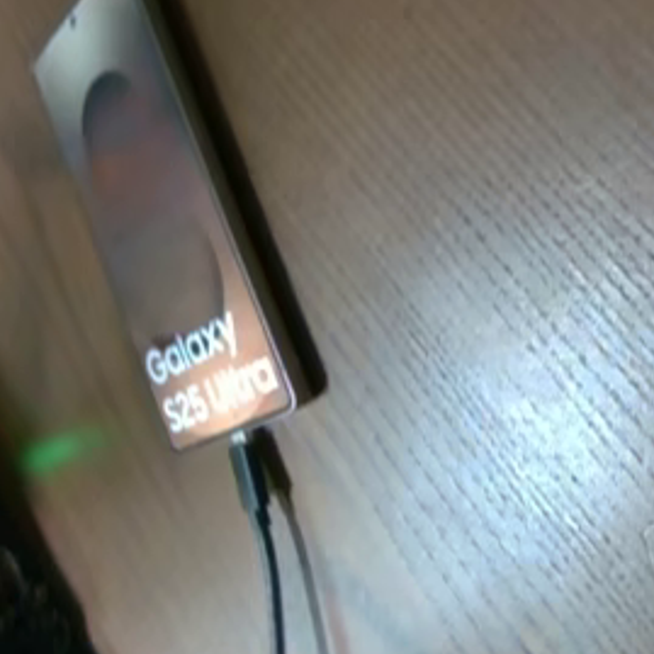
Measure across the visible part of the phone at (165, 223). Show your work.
Physical size ~ 15.6 cm
Edges: (80, 1), (243, 428)
Size in the image = sqrt((243 - 80)**2 + (428 - 1)**2) = 457 px
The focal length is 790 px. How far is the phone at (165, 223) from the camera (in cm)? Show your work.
Distance from the camera = focal length * physical size / size in the image = 790 * 15.6 / 457 = 27.0 cm
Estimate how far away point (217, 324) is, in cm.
25.9
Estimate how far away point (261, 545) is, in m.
0.270
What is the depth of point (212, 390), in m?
0.265
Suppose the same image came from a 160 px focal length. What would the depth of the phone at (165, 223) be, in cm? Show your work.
Distance from the camera = focal length * physical size / size in the image = 160 * 15.6 / 457 = 5.5 cm
